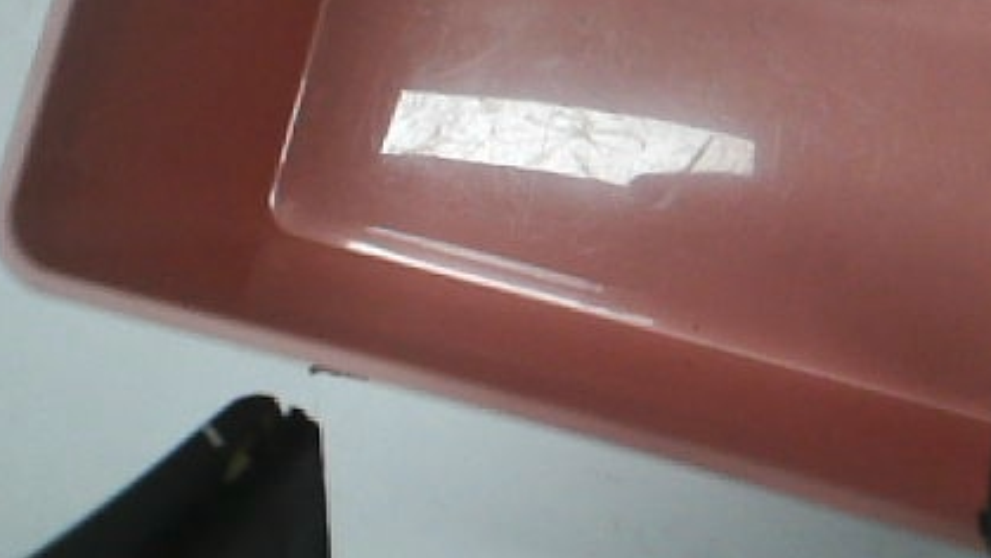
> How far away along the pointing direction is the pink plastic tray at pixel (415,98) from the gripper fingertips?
18.7 cm
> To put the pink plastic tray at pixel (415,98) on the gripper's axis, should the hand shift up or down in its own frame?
Down
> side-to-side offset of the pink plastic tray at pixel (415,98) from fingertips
Left 5.9 cm
